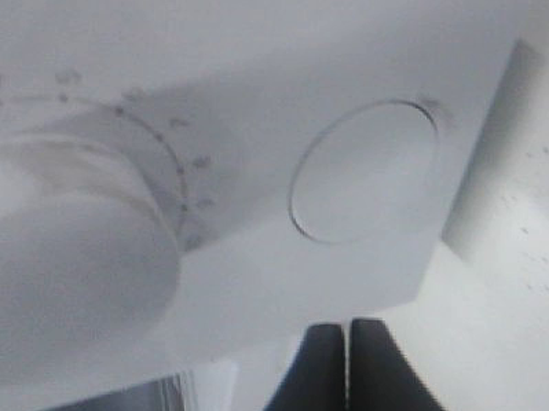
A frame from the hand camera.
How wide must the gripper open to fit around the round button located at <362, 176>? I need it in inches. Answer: Probably around 1.2 inches.
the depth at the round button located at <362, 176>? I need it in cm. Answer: It's roughly 12.8 centimeters from the lens.
